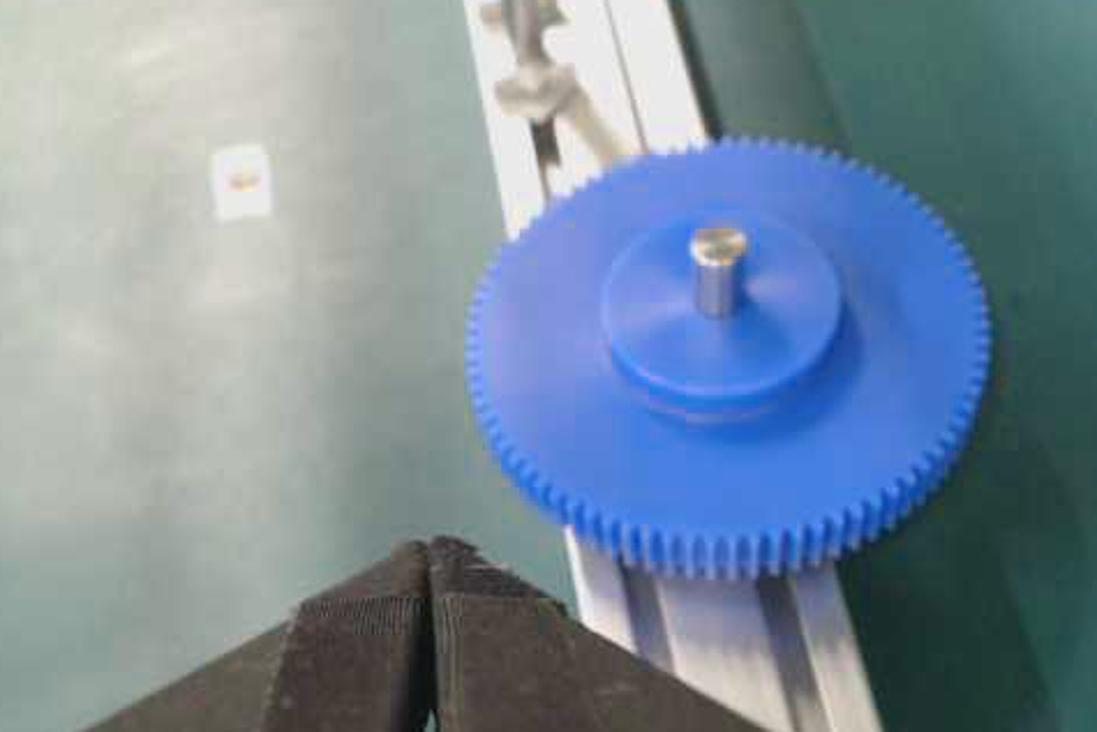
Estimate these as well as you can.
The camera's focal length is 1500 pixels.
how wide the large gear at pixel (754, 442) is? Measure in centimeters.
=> Roughly 11.5 centimeters.
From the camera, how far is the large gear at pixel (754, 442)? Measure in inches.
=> 13.0 inches from the camera.
